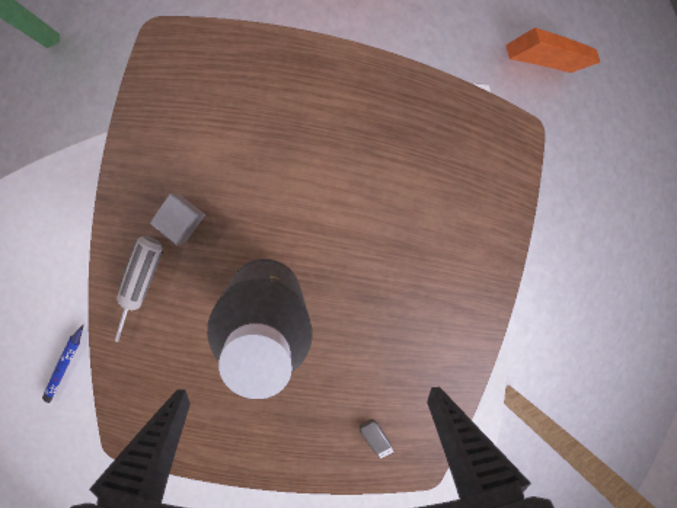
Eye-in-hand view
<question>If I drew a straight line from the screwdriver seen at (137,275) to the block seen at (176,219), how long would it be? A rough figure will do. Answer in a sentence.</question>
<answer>distance from the screwdriver seen at (137,275) to the block seen at (176,219) is roughly 0.05 m</answer>
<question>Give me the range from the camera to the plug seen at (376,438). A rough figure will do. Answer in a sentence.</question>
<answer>In camera coordinates, the plug seen at (376,438) has a depth of 0.27 m.</answer>
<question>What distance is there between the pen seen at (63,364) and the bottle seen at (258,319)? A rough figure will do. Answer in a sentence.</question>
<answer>Taking depth into account, the pen seen at (63,364) and the bottle seen at (258,319) are 0.23 m apart.</answer>
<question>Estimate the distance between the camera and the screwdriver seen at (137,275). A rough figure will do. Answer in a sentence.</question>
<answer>The screwdriver seen at (137,275) has a depth from the camera of 0.20 m.</answer>
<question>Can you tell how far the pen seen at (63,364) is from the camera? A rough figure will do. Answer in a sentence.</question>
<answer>The camera is separated from the pen seen at (63,364) by 0.20 m.</answer>
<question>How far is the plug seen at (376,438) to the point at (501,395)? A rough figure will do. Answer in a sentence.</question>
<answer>The straight-line distance between the plug seen at (376,438) and the point at (501,395) is 0.15 m.</answer>
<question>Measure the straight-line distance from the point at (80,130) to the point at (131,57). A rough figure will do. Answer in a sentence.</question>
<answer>The Euclidean distance from the point at (80,130) to the point at (131,57) measures 1.13 m.</answer>
